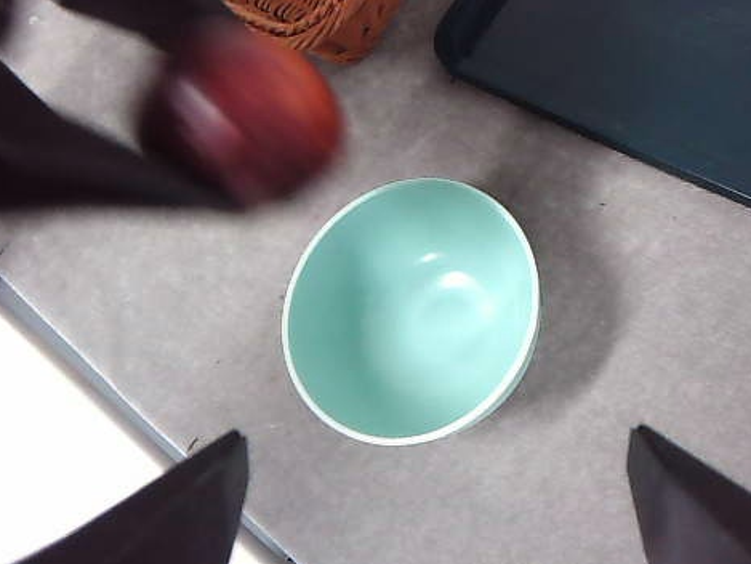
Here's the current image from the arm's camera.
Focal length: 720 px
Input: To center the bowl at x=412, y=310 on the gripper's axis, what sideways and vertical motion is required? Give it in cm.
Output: left 1.3 cm, down 7.7 cm
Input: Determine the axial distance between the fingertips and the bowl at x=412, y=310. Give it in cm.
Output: approximately 23.4 cm
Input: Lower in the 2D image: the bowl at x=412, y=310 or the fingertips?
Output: the fingertips
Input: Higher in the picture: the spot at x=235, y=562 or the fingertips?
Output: the fingertips
